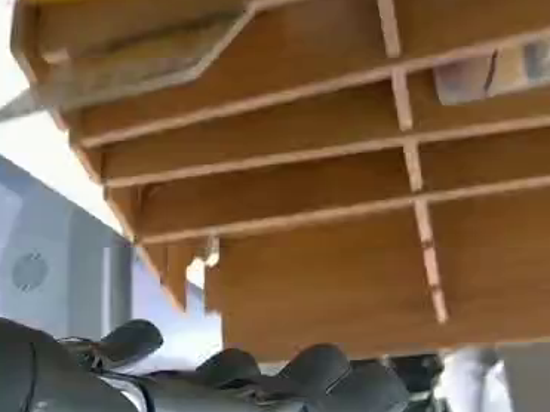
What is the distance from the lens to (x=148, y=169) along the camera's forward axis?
211 millimetres

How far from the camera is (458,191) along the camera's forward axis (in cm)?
21.2

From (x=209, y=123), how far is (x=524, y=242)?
0.14 m

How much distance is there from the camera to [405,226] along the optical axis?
0.941ft

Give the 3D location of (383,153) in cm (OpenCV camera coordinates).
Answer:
(3.6, -1.8, 22.3)

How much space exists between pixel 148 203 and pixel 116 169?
0.03m

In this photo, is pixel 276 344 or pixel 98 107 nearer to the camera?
pixel 98 107

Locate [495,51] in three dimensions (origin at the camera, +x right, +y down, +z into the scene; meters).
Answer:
(0.062, -0.044, 0.185)

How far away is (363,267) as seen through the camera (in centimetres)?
28.5

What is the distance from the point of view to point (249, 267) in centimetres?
30.0

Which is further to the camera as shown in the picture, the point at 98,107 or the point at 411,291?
the point at 411,291

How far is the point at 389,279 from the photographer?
280mm

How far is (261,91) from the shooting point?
0.613ft

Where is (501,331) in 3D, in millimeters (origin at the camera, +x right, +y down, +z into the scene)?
(89, 50, 261)

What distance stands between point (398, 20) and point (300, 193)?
7.0cm

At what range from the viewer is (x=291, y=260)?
0.29 metres

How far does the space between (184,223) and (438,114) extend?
95 millimetres

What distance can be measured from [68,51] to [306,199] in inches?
3.63

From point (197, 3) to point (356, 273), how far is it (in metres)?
0.15

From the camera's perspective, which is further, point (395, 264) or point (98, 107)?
point (395, 264)

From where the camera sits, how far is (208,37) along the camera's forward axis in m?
0.16
